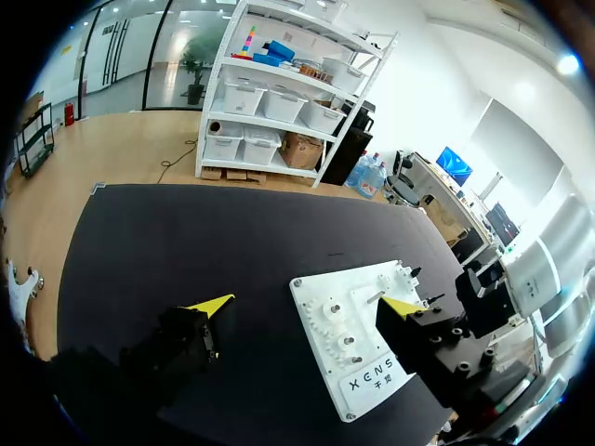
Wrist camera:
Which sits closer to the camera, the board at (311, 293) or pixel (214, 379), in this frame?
pixel (214, 379)
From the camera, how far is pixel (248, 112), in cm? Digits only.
112.1
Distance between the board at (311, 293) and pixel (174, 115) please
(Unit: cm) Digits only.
263.9
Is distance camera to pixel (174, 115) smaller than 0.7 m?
nope
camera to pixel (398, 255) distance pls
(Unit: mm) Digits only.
486
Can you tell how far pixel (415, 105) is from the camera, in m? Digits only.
1.948
